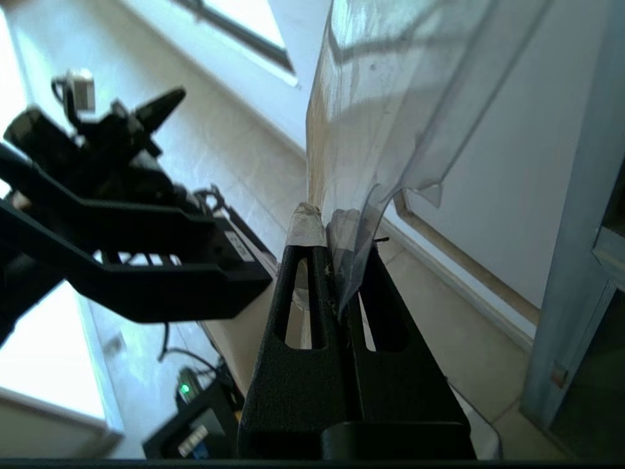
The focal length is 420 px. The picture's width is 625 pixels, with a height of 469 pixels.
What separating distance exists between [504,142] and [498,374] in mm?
766

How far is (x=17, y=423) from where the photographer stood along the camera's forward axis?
1.164m

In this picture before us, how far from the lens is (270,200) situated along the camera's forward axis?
2.052 meters

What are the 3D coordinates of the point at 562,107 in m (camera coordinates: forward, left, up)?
(0.620, -0.354, 0.181)

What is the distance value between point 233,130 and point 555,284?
7.127 feet

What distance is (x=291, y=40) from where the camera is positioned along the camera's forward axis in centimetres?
117.9

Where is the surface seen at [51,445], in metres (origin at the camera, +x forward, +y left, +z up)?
(1.263, 0.813, -0.658)

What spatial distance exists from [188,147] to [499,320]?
6.375ft

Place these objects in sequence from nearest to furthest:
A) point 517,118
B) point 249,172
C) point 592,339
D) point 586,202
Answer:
point 586,202 → point 592,339 → point 517,118 → point 249,172

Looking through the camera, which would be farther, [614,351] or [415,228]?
[415,228]

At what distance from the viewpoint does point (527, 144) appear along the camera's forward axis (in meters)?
0.730

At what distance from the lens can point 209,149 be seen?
2430 millimetres

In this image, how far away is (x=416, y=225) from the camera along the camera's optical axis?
1.421 meters

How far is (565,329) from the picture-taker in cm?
57.1

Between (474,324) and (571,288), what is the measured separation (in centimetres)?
91.0

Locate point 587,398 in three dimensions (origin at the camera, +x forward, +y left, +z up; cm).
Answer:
(66.7, -42.1, -25.3)

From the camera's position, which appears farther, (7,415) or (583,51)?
(7,415)

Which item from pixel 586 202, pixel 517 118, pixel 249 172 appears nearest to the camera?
pixel 586 202

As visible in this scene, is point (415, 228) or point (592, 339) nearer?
point (592, 339)

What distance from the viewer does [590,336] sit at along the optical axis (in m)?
0.531

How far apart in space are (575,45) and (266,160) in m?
1.792

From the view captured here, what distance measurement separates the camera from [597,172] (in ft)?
1.164

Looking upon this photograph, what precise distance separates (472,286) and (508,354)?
0.220m
